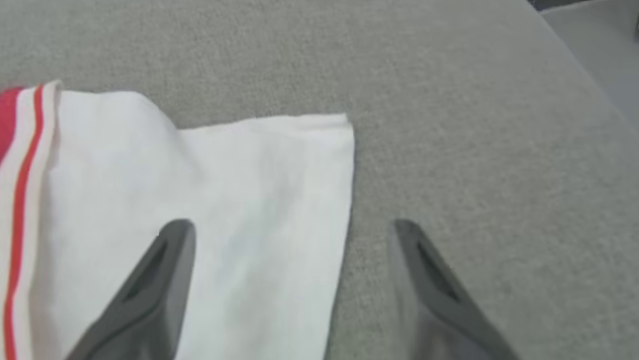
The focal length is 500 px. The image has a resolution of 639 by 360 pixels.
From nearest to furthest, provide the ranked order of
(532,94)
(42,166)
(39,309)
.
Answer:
(39,309) → (42,166) → (532,94)

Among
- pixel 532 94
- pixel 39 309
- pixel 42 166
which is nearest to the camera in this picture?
pixel 39 309

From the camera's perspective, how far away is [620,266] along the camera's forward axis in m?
0.165

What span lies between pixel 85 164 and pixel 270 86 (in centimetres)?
8.0

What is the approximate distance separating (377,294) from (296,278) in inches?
1.02

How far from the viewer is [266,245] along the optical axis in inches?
6.37

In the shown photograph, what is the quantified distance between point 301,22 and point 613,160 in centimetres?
14.2

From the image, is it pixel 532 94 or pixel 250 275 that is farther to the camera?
pixel 532 94

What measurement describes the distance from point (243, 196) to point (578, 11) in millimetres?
829

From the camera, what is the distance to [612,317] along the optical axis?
15.5 cm

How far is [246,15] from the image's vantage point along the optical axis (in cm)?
23.6

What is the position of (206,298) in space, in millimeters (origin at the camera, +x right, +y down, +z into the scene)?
(-35, 36, 148)

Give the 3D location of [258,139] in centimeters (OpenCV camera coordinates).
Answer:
(-2.4, -1.6, 18.8)

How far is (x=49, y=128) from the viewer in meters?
0.176

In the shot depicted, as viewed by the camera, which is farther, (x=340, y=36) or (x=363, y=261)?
(x=340, y=36)

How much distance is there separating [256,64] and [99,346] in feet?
0.526

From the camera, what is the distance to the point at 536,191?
0.183m

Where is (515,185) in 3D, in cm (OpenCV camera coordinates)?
(7.1, 0.2, 18.4)

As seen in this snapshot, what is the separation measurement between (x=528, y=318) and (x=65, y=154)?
16.5 cm

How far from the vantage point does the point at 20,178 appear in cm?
16.3

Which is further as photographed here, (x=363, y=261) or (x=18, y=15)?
(x=18, y=15)

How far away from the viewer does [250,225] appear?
0.544ft

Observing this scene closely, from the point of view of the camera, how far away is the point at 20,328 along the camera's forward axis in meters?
0.133
